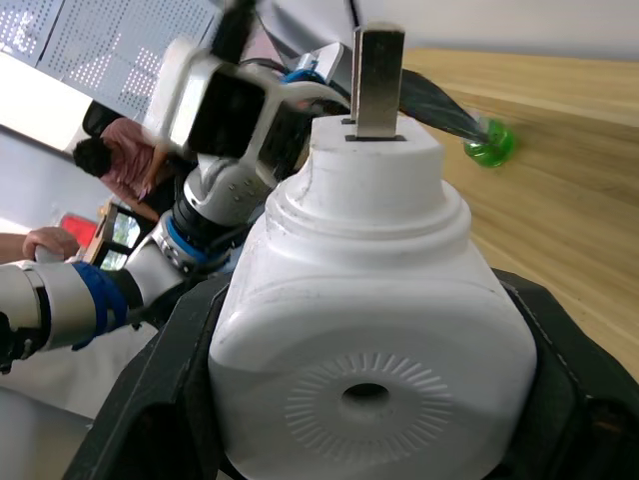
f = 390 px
1. distance camera the spot at (359, 98)
Don't use digits.
Three inches.
2. Tell me how much more distant the spot at (140, 307) is than the heater @ (370, 339). Don't use digits.
Eleven inches.
3. How far into the scene is the spot at (500, 90), counting from the camera? Don't use digits.
Eighteen inches.
